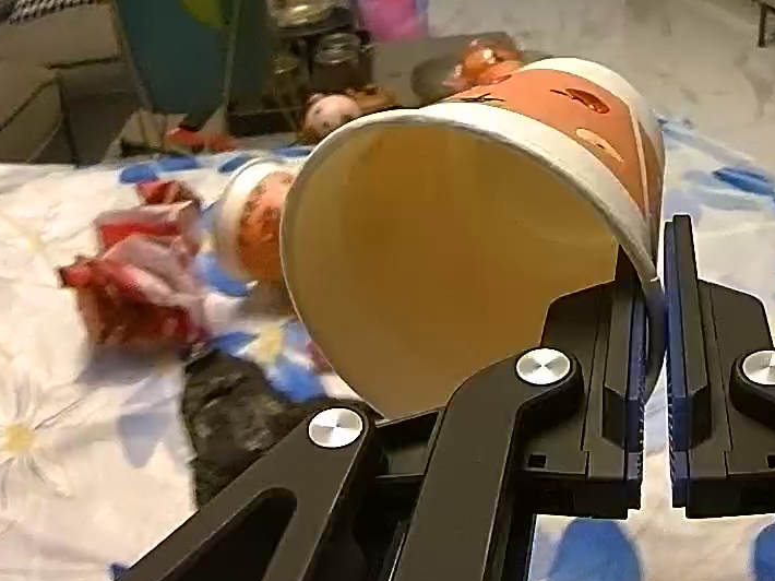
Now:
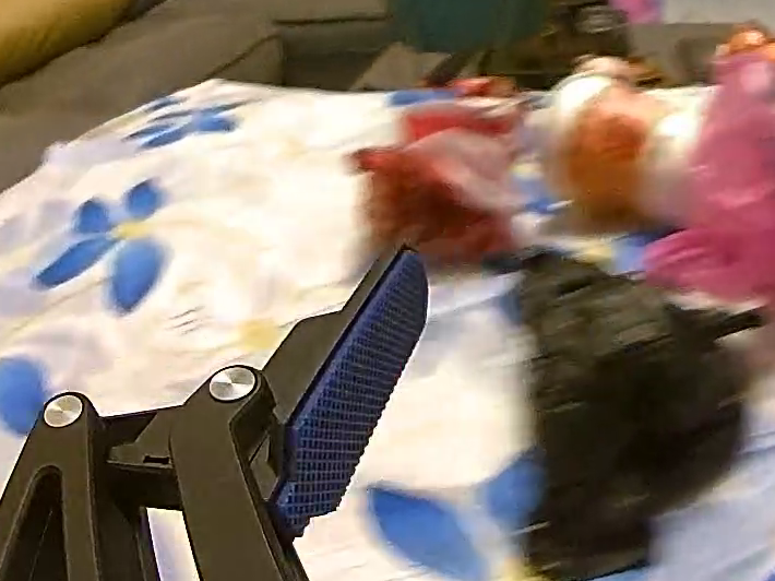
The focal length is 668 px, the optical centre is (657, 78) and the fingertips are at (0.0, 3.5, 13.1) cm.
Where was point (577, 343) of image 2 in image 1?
[212, 449]
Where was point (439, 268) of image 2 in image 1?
[145, 361]
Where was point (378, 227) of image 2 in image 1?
[92, 330]
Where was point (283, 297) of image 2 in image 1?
[34, 400]
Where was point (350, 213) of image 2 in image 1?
[74, 314]
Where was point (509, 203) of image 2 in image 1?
[193, 298]
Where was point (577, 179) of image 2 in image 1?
[251, 267]
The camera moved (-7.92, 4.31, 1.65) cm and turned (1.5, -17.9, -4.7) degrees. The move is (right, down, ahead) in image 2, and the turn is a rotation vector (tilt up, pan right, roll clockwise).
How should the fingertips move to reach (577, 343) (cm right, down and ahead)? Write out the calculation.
Same point in image 1: (212, 449)
Lens distortion: too large to triangulate
Estimated depth ≈ 18.1 cm
Right of the camera ≈ -2.3 cm
Down from the camera ≈ 7.7 cm
From the fingertips = (right, down, depth) - fingertips = (-2.3, 7.7, 18.1) - (0.0, 3.5, 13.1) = (-2.3, 4.2, 5.0) cm
Between the fingers? no
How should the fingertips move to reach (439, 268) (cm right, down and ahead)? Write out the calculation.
Same point in image 1: (145, 361)
Lens distortion: too large to triangulate
Estimated depth ≈ 28.1 cm
Right of the camera ≈ -9.8 cm
Down from the camera ≈ 8.6 cm
From the fingertips = (right, down, depth) - fingertips = (-9.8, 8.6, 28.1) - (0.0, 3.5, 13.1) = (-9.8, 5.1, 15.0) cm
Between the fingers? no
